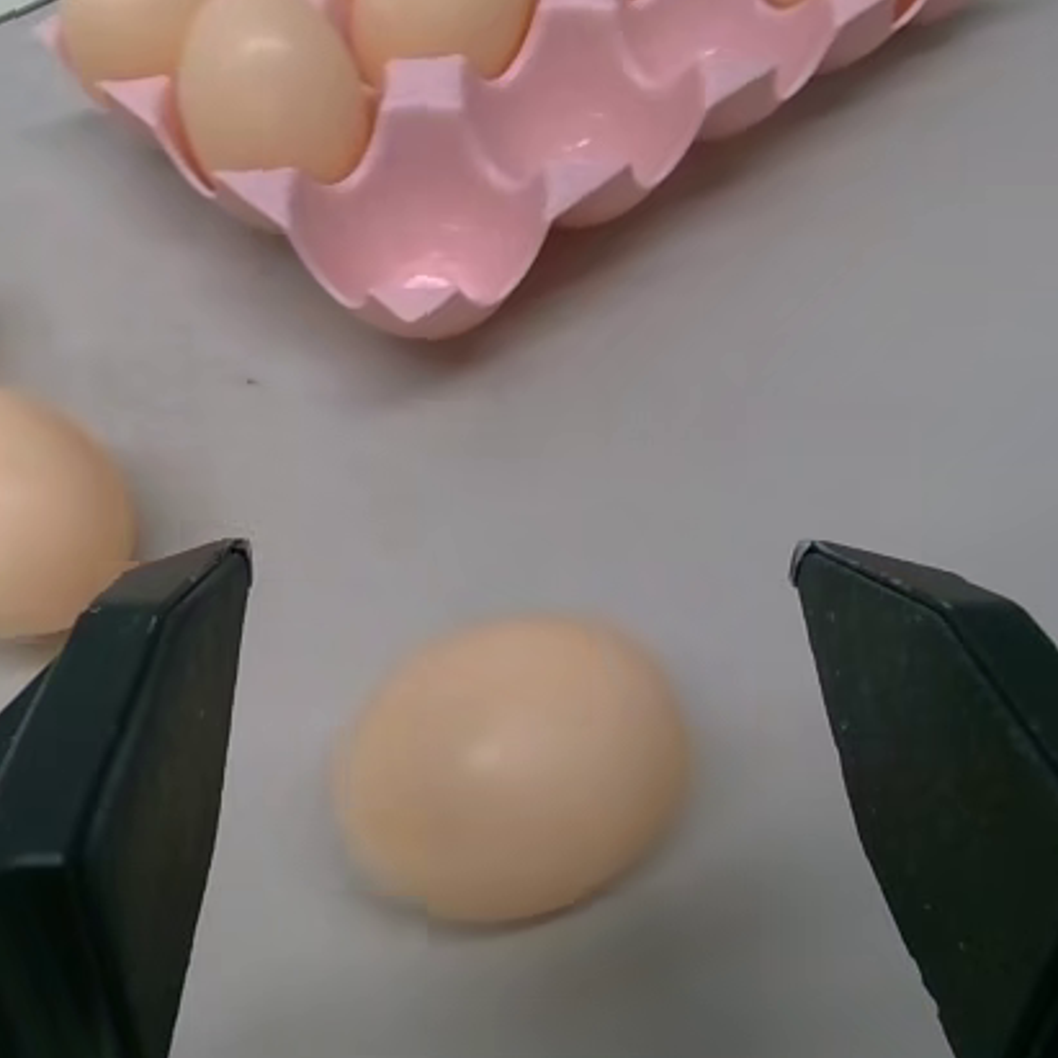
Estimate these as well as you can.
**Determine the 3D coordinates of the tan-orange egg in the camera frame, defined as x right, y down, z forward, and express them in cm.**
1.2, 3.1, 13.0

